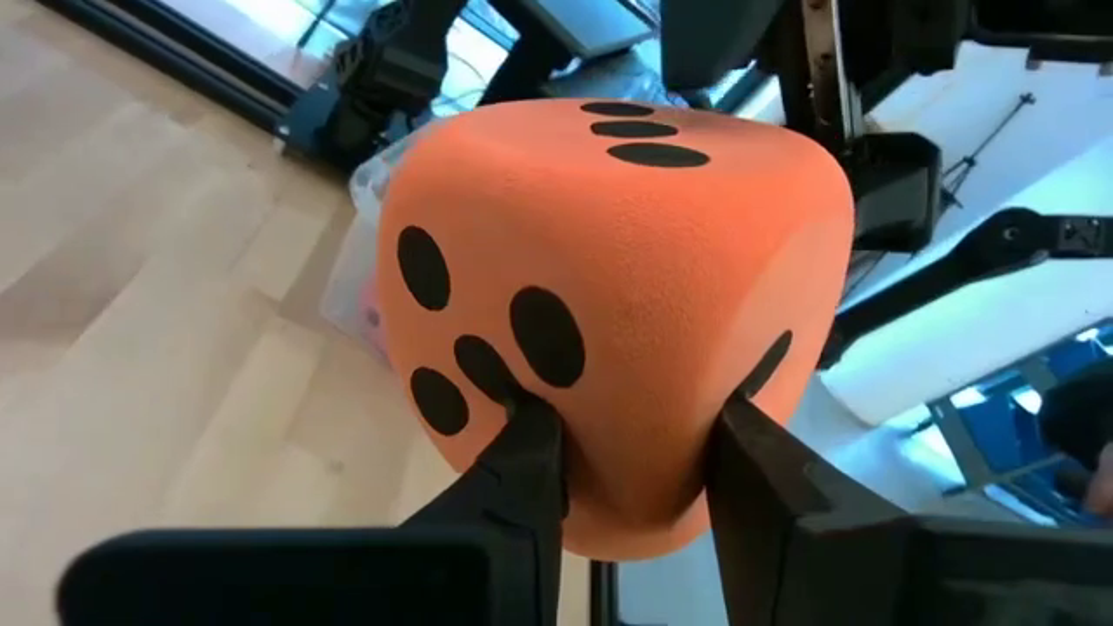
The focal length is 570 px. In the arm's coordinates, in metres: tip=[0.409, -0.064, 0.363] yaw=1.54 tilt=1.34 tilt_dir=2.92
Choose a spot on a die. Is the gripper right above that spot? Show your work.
Die: pixel (609, 296)
Going straight down, the gripper lands at: (613, 417)
Error right in the image ≈ -0.021 m
Error up in the image ≈ -0.004 m
Image right, in the arm's axes = (cos(yaw), sin(yaw)) = (cos(1.54), sin(1.54)) = (0.031, 1.000)
Image up, in the arm's axes = (-sin(yaw), cos(yaw)) = (-1.000, 0.031)
Move = error right * image right + error up * image up = -0.021 * (0.031, 1.000) + (-0.004) * (-1.000, 0.031) = (0.003, -0.021) m
New position = tip + move = (0.409, -0.064) + (0.003, -0.021) = (0.412, -0.085) m
Distance to move = sqrt(0.003^2 + (-0.021)^2) = 0.021 m
Lined up (within 0.02 m)? 0.021 >= 0.02, so no
